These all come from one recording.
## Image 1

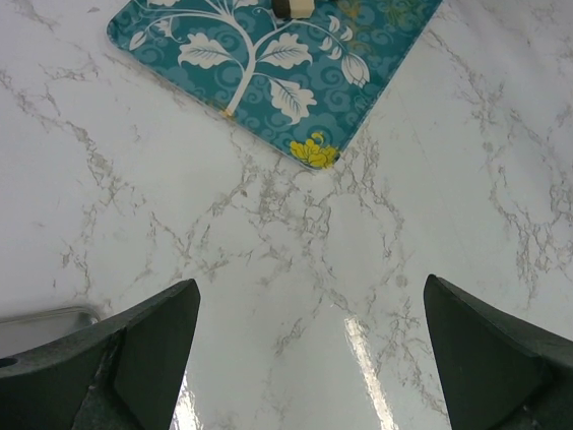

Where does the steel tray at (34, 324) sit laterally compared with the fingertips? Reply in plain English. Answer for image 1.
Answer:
Should be 9 inches to the left.
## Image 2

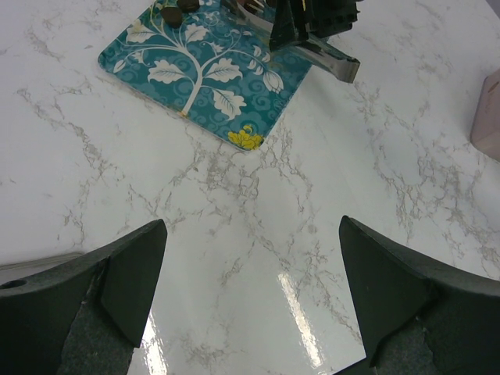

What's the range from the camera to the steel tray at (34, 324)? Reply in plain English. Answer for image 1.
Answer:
Maybe 13 inches.
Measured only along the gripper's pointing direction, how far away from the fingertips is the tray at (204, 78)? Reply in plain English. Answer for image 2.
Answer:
I'd say 13 inches.
